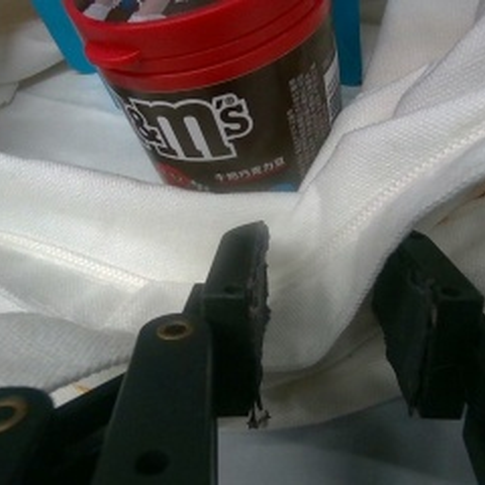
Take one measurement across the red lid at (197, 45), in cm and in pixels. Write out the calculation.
Real size ≈ 4.6 cm
Endpoints: (85, 45), (296, 45)
Apparent size = 296 − 85 = 211 px
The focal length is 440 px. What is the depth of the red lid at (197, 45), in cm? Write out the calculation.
Distance from the camera = focal length × real size ÷ apparent size = 440 × 4.6 ÷ 211 = 9.6 cm
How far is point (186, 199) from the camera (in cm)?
11.8
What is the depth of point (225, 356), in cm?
6.7
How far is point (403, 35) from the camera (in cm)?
12.2
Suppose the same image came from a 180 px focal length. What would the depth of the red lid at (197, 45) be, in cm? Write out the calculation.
Distance from the camera = focal length × real size ÷ apparent size = 180 × 4.6 ÷ 211 = 3.9 cm
